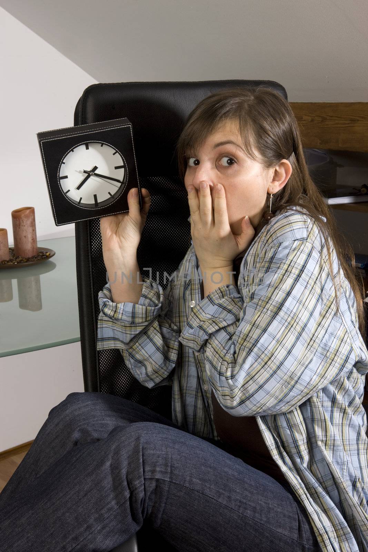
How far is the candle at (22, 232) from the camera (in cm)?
162.1
